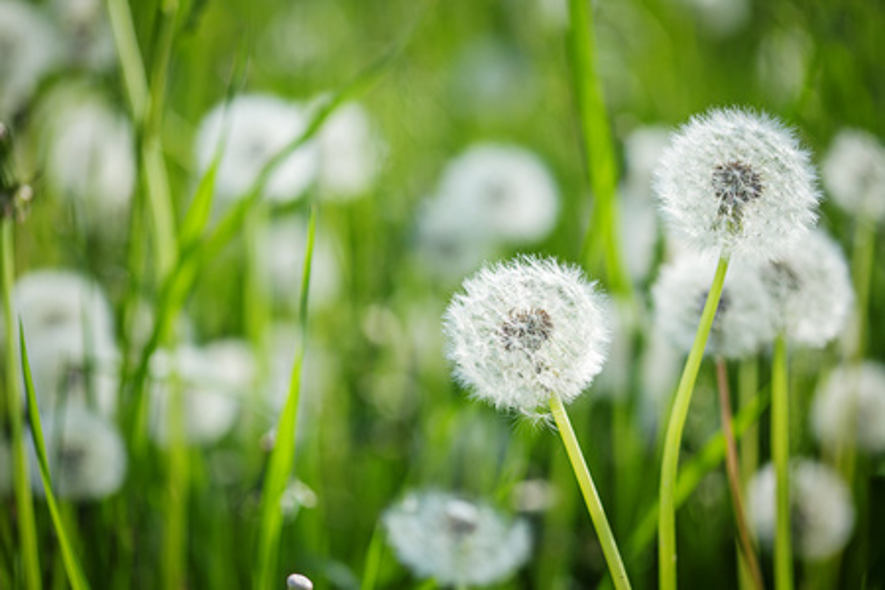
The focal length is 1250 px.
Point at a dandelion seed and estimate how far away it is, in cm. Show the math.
Location: (526, 333)
Opposite edges: (449, 345), (604, 323)
Span in pixels = √((604 − 449)² + (345 − 323)²) = 157 px
Physical span ≈ 4.0 cm
Depth = focal length × physical span ÷ span in pixels = 1250 × 4.0 ÷ 157 = 31.8 cm
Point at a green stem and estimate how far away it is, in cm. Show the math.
Location: (862, 282)
Opposite edges: (858, 360), (866, 219)
Span in pixels = √((866 − 858)² + (360 − 219)²) = 141 px
Physical span ≈ 5.3 cm
Depth = focal length × physical span ÷ span in pixels = 1250 × 5.3 ÷ 141 = 47.0 cm
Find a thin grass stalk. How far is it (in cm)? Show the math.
Location: (697, 472)
Opposite edges: (628, 559), (766, 394)
Span in pixels = √((766 − 628)² + (559 − 394)²) = 215 px
Physical span ≈ 6.7 cm
Depth = focal length × physical span ÷ span in pixels = 1250 × 6.7 ÷ 215 = 39.0 cm
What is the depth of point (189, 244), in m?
0.404
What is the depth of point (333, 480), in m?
0.537
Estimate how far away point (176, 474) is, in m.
0.458
